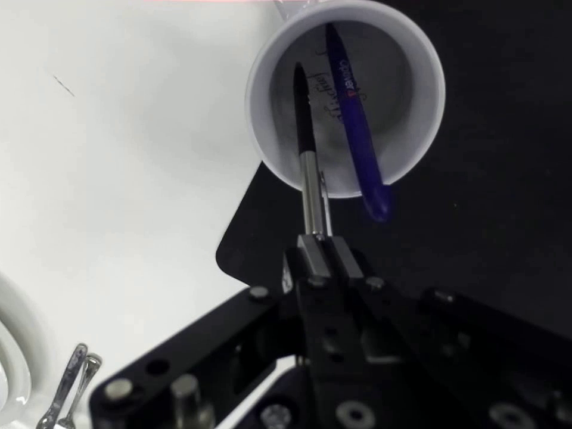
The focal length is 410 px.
The blue plastic pen at (354,121) has a depth from the camera of 20.8 centimetres.
As the crow flies, the blue plastic pen at (354,121) to the spot at pixel (56,52) is 23.1 centimetres.
The spot at pixel (168,118) has a depth from the camera of 30.0 centimetres.
